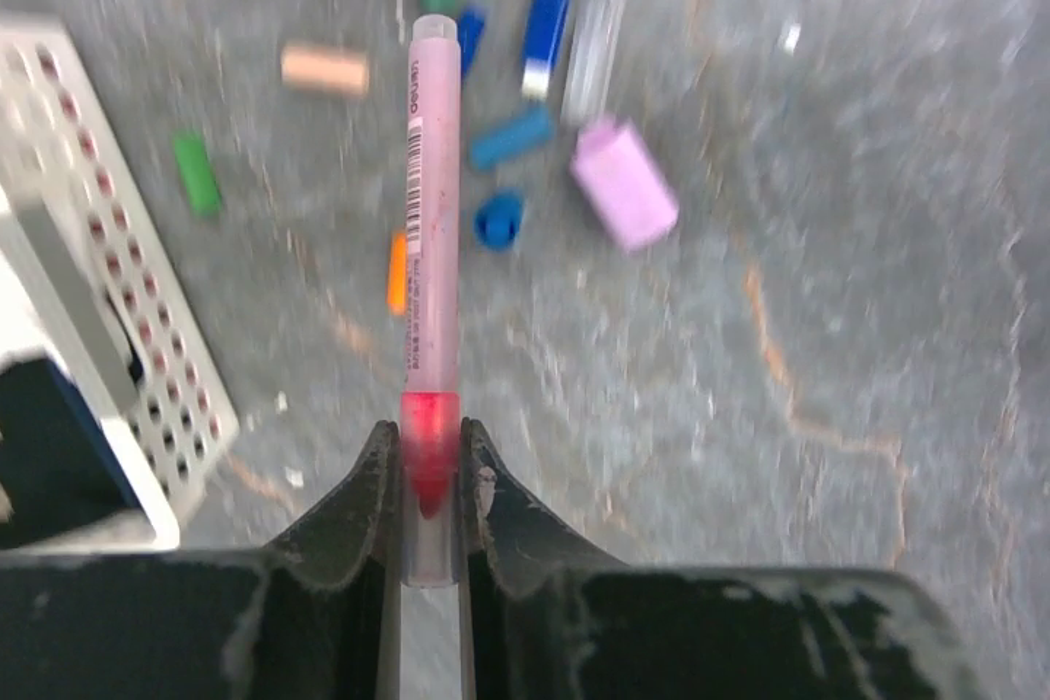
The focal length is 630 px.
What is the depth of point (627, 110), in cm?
22.4
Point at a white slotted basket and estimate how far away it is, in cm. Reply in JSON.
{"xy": [5, 101], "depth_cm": 20.7}
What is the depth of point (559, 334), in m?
0.27
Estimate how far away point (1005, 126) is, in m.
0.21
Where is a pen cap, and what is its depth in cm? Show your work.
Pixel: (614, 168)
Edge pixels: (588, 127), (656, 238)
Size in the image = sqrt((656 - 588)^2 + (238 - 127)^2) = 130 px
True size ≈ 4.7 cm
Distance from the camera = focal length * true size / size in the image = 630 * 4.7 / 130 = 22.8 cm
